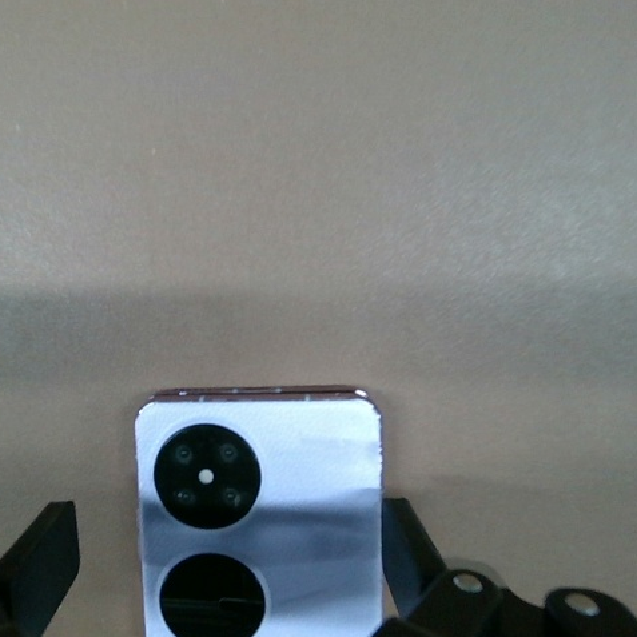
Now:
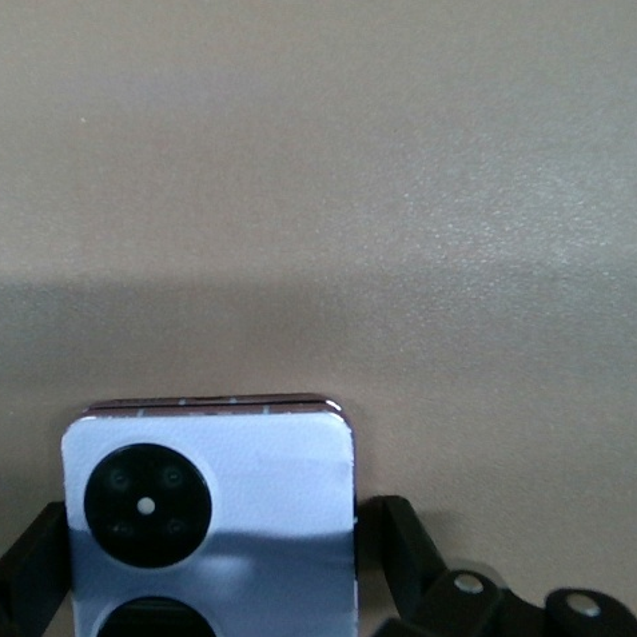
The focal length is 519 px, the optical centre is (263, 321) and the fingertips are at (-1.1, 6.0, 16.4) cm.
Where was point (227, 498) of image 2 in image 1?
[274, 471]
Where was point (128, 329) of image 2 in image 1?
[188, 328]
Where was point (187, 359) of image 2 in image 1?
[238, 355]
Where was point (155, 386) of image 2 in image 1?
[210, 377]
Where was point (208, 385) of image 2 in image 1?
[256, 377]
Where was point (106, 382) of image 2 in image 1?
[168, 374]
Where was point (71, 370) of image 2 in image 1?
[138, 363]
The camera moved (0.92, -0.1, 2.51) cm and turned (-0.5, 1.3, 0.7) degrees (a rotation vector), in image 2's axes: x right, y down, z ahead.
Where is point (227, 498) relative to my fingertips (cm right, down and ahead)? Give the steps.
In image 1: (274, 471)
Lens distortion: small
Without the rotation = (274, 471) rotated by (0.5, -1.3, -0.7) degrees = (264, 466)
Disparity in x = 264 - 227 = 37 px
Pixels from centre = 264 - 263 = 1 px
Depth = (focal length * move right - pixels from centre * move ahead) / disparity = (519 * 0.92 - 1 * 2.51) / 37 = (477.48 - 2.51) / 37 = 474.97 / 37 = 12.8 cm
Right of the camera = (x - centre x) * depth / focal length = (227 - 263) * 12.8 / 519 = -0.9 cm
Down from the camera = (y - centre y) * depth / focal length = (498 - 321) * 12.8 / 519 = 4.4 cm
From the fingertips = (right, down, depth) - fingertips = (-0.9, 4.4, 12.8) - (-1.1, 6.0, 16.4) = (0.2, -1.6, -3.6) cm
Would closing now pinch that exact spot? no
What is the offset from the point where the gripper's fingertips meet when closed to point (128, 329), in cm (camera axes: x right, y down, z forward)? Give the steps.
In image 1: (188, 328)
Lens distortion: small
Without the rotation = (188, 328) rotated by (0.5, -1.3, -0.7) degrees = (176, 324)
Disparity in x = 176 - 128 = 48 px
Pixels from centre = 176 - 263 = -87 px
Depth = (focal length * move right - pixels from centre * move ahead) / disparity = (519 * 0.92 - (-87) * 2.51) / 48 = (477.48 - (-218.37)) / 48 = 695.85 / 48 = 14.5 cm
Right of the camera = (x - centre x) * depth / focal length = (128 - 263) * 14.5 / 519 = -3.8 cm
Down from the camera = (y - centre y) * depth / focal length = (329 - 321) * 14.5 / 519 = 0.2 cm
From the fingertips = (right, down, depth) - fingertips = (-3.8, 0.2, 14.5) - (-1.1, 6.0, 16.4) = (-2.7, -5.8, -1.9) cm
Would closing now pinch that exact spot? no
